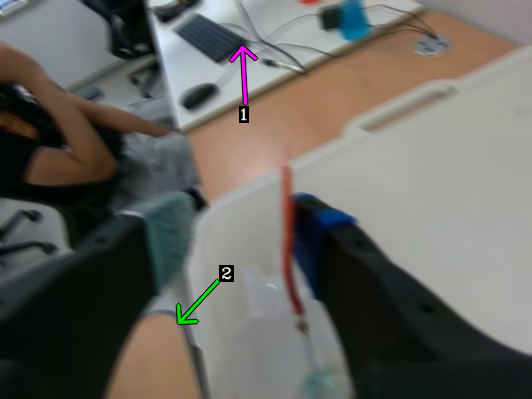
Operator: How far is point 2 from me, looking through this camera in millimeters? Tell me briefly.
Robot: Roughly 510 mm.
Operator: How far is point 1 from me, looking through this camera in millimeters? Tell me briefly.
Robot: About 947 mm from the camera.
